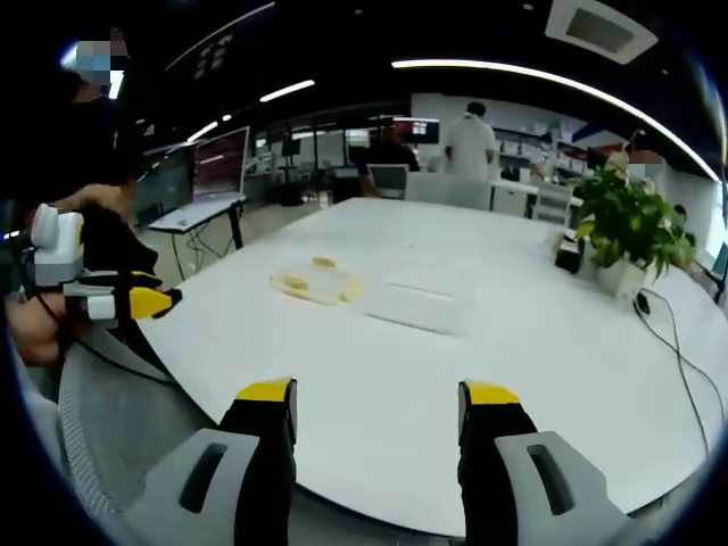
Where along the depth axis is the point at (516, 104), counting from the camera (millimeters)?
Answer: around 3716 millimeters
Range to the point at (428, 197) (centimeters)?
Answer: around 118.0 centimeters
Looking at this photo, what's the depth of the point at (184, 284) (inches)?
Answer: around 19.0 inches
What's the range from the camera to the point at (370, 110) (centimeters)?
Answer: around 466.8 centimeters
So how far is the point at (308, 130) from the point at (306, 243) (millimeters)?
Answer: around 5312 millimeters
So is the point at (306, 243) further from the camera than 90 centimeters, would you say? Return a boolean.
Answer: false
